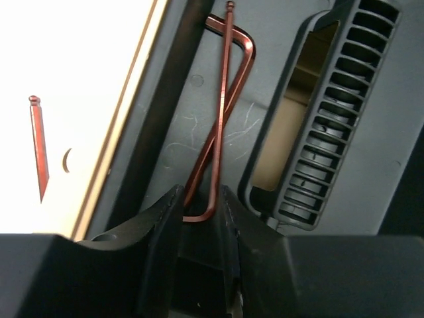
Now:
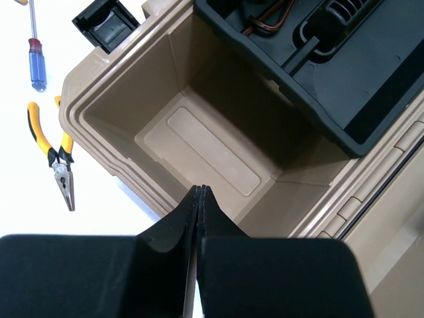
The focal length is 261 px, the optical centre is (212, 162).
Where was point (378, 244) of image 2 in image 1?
out of view
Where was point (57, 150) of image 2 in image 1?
out of view
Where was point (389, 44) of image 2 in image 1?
[380, 150]
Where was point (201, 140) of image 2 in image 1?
hidden
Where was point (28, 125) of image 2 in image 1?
out of view
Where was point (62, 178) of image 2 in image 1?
out of view
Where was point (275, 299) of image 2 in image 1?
on the gripper
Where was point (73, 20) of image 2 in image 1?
out of view
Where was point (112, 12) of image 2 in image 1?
out of view
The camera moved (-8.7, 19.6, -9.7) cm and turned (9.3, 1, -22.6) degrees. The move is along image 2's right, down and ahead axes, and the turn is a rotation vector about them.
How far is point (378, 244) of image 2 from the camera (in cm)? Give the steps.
Same point in image 1: out of view, so can't triangulate
Estimated depth ≈ 19.8 cm
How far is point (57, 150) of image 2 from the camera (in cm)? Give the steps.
Same point in image 1: out of view, so can't triangulate
Estimated depth ≈ 37.6 cm
